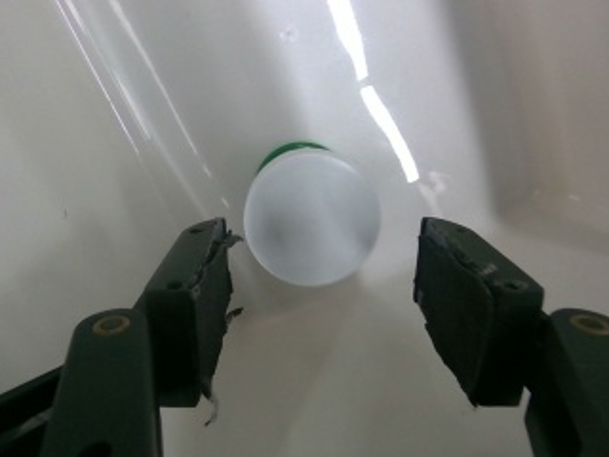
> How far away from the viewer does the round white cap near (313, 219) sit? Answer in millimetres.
It's 127 mm away.
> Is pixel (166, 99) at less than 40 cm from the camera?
Yes.
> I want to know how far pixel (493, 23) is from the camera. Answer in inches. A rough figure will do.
Roughly 6 in.
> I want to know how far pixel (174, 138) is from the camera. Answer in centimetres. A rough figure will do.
Estimated at 17 cm.
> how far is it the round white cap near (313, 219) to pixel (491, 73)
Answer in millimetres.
It's about 102 mm.
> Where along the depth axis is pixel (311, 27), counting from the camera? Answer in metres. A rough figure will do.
Maybe 0.16 m.
